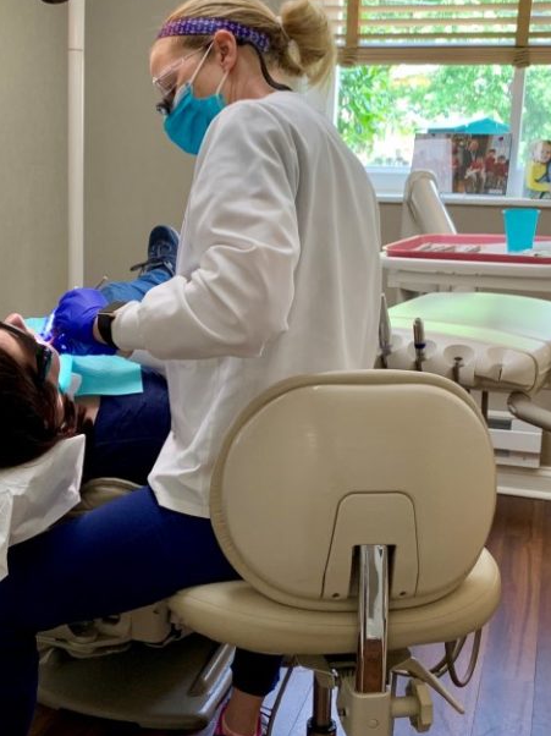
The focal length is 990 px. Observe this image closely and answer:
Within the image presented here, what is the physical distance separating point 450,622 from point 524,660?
43.5 inches

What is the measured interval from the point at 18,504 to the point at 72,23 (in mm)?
1373

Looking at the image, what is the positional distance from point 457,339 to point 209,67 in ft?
2.39

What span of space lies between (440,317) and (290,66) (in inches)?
31.5

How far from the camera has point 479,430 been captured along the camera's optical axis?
1103 mm

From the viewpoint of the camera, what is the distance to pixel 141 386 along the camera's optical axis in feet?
5.10

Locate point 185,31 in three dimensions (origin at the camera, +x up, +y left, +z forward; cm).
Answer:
(44, 12, 131)

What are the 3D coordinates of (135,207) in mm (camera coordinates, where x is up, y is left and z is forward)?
(542, 475, 3335)

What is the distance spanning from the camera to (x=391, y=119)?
326 centimetres

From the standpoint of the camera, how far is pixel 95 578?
1.17 m

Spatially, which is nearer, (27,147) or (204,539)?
(204,539)

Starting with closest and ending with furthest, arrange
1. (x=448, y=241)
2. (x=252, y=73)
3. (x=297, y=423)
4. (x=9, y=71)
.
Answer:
(x=297, y=423) → (x=252, y=73) → (x=448, y=241) → (x=9, y=71)

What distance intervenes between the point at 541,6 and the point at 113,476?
2.17 m

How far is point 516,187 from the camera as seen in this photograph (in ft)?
10.5

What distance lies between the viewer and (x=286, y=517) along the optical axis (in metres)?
1.05

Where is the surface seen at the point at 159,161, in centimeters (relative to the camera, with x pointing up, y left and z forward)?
(68, 39, 330)

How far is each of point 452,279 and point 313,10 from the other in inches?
24.9

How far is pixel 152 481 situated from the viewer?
122 centimetres

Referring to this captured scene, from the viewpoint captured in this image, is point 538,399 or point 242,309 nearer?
point 242,309

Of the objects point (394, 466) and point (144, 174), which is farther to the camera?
point (144, 174)

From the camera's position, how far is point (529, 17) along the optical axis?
118 inches

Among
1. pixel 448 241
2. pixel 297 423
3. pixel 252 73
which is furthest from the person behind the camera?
pixel 448 241

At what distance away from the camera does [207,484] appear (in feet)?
3.86
